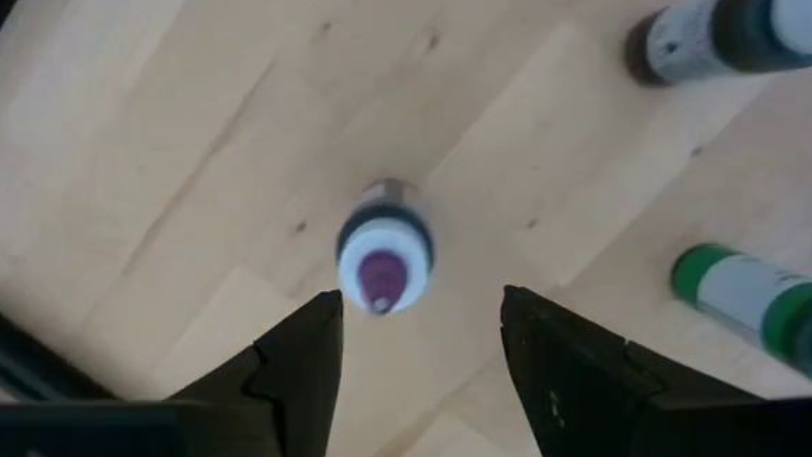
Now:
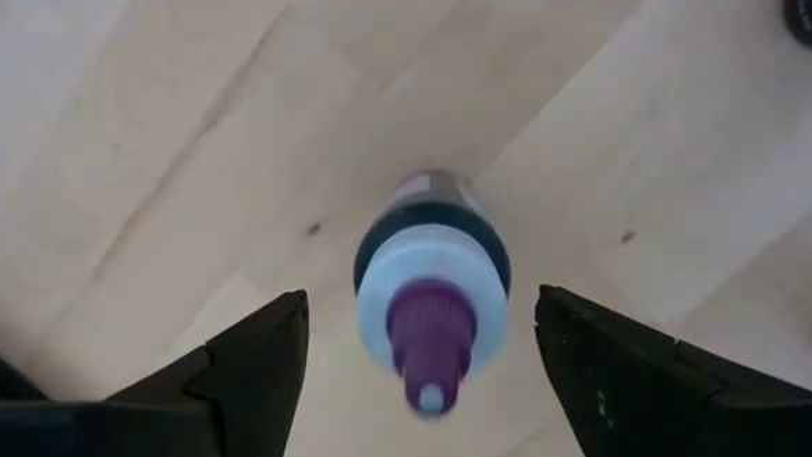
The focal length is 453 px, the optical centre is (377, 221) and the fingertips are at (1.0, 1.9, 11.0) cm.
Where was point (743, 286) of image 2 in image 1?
[614, 254]
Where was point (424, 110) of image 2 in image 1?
[379, 135]
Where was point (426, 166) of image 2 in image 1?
[384, 175]
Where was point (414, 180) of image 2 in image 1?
[373, 187]
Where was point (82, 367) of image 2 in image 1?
[113, 349]
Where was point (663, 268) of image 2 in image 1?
[559, 245]
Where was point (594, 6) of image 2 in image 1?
[497, 60]
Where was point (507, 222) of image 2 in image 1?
[443, 215]
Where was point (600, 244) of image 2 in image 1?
[513, 229]
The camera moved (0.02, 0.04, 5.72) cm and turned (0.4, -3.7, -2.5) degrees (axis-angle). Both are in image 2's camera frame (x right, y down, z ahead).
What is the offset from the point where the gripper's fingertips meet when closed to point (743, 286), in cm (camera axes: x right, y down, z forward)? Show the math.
In image 1: (614, 254)
Lens distortion: small
With the camera's turn undone = (614, 254) rotated by (-0.4, 3.7, 2.5) degrees = (651, 270)
Disparity in x = 651 - 743 = -92 px
Pixels from centre = 651 - 377 = 274 px
Depth = (focal length * move right - pixels from centre * move ahead) / disparity = (453 * 0.02 - 274 * 5.72) / (-92) = (9.06 - 1567.28) / (-92) = -1558.22 / (-92) = 16.9 cm
Right of the camera: about 13.9 cm
Down from the camera: about 2.5 cm
Offset = (right, down, depth) - fingertips = (13.9, 2.5, 16.9) - (1.0, 1.9, 11.0) = (12.9, 0.6, 5.9) cm
Would the fingertips close on that exact spot? no
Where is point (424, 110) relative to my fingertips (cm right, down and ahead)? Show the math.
In image 1: (379, 135)
Lens distortion: small
With the camera's turn undone = (379, 135) rotated by (-0.4, 3.7, 2.5) degrees = (412, 139)
Disparity in y = 139 - 110 = 29 px
Pixels from centre = 139 - 221 = -82 px
Depth = (focal length * move down - pixels from centre * move ahead) / disparity = (453 * 0.04 - (-82) * 5.72) / 29 = (18.12 - (-469.04)) / 29 = 487.16 / 29 = 16.8 cm
Right of the camera = (x - centre x) * depth / focal length = (424 - 377) * 16.8 / 453 = 1.7 cm
Down from the camera = (y - centre y) * depth / focal length = (110 - 221) * 16.8 / 453 = -4.1 cm
Offset = (right, down, depth) - fingertips = (1.7, -4.1, 16.8) - (1.0, 1.9, 11.0) = (0.7, -6.0, 5.8) cm
Would the fingertips close on that exact spot? no
